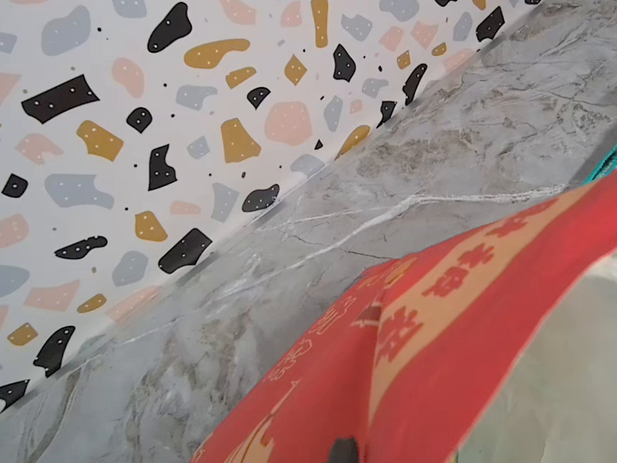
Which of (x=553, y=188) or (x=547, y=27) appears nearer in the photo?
(x=553, y=188)

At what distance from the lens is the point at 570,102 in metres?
0.489

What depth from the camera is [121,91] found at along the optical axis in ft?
1.440

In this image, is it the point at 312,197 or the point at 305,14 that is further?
the point at 312,197

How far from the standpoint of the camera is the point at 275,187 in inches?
22.39

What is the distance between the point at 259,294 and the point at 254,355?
6.0 cm

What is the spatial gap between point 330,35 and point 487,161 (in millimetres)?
214

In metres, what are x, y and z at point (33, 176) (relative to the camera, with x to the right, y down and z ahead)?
(-0.226, -0.046, 0.437)

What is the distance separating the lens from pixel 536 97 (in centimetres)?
51.3

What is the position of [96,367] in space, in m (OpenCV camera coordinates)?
(-0.191, 0.115, 0.489)

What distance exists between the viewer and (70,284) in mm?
498

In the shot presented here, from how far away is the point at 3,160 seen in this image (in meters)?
0.419

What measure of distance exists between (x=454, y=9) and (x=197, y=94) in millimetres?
347

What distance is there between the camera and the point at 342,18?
515 millimetres

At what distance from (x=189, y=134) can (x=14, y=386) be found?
279 millimetres

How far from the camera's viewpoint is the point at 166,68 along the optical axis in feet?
1.473

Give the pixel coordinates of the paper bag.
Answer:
(362,378)
